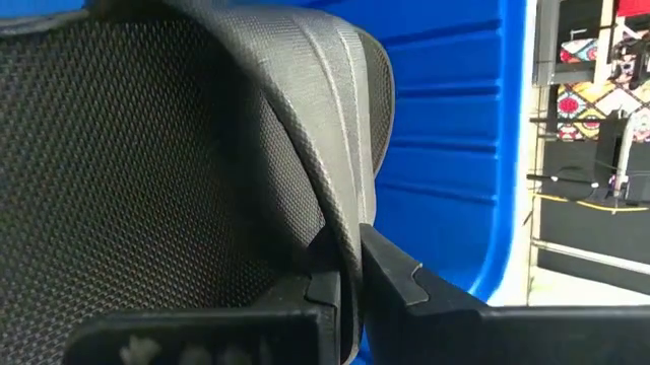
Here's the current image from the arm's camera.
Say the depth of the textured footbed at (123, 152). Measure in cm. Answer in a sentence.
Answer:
I'd estimate 9.3 cm.
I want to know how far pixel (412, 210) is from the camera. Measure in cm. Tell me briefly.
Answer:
About 22.8 cm from the camera.
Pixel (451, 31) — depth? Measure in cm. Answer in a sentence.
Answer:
The camera is 17.8 cm from pixel (451, 31).
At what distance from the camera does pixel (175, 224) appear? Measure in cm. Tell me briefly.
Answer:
Somewhere near 10.3 cm.
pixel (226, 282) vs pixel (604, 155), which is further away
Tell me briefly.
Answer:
Pixel (604, 155).
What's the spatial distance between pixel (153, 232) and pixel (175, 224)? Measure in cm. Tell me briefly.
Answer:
Just about 0.6 cm.
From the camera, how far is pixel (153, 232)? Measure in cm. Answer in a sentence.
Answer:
The camera is 9.9 cm from pixel (153, 232).
